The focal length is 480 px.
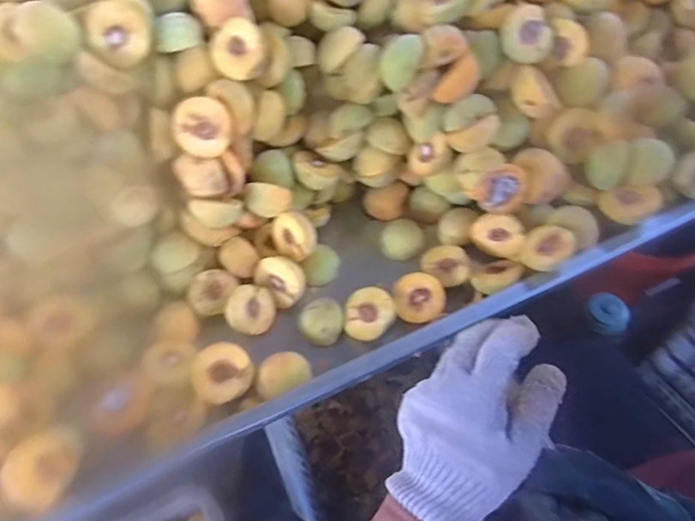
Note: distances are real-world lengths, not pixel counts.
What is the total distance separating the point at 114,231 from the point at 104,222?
1.6 centimetres

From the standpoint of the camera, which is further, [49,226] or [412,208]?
[412,208]

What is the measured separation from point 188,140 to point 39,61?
178mm

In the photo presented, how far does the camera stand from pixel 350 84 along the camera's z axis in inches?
25.24

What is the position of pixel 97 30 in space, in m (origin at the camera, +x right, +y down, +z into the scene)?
(-0.289, -0.266, 0.558)

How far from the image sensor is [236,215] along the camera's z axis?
0.63m

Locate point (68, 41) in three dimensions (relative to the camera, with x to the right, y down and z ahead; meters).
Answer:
(-0.318, -0.249, 0.548)

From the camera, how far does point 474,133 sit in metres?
0.62

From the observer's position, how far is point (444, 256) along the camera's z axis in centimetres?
64.0

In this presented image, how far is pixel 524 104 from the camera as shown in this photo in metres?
0.61

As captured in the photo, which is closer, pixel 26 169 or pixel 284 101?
pixel 26 169

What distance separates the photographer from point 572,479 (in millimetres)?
316

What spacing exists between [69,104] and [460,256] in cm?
50.5

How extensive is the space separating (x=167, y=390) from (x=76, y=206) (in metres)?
0.24

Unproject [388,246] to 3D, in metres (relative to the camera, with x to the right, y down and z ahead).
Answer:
(0.061, -0.021, 0.707)

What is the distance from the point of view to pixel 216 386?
56.3cm

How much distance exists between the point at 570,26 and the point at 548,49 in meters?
0.03

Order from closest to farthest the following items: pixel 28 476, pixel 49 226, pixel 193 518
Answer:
pixel 28 476 < pixel 49 226 < pixel 193 518

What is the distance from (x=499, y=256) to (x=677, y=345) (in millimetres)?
448

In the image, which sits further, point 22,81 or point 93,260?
point 93,260

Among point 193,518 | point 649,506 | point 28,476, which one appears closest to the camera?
point 649,506

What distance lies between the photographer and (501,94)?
2.120ft

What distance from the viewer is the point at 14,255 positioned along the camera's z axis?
1.898 feet
